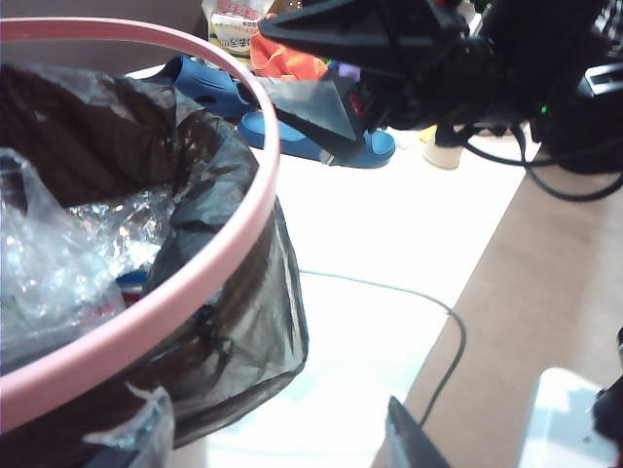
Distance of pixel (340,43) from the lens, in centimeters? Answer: 21.4
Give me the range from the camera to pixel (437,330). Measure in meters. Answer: 0.525
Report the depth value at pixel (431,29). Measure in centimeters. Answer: 21.5
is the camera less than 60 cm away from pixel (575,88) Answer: yes
